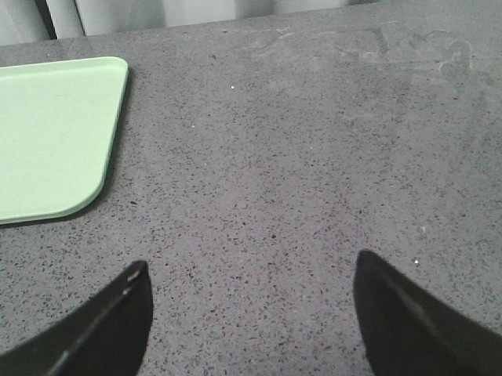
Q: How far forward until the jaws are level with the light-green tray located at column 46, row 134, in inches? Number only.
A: 11.6
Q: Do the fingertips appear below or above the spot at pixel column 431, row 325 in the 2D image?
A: above
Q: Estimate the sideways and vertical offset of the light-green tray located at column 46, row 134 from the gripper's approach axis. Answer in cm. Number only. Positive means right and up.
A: (-21.5, -2.8)
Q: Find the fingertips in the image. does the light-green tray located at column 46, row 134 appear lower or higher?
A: higher
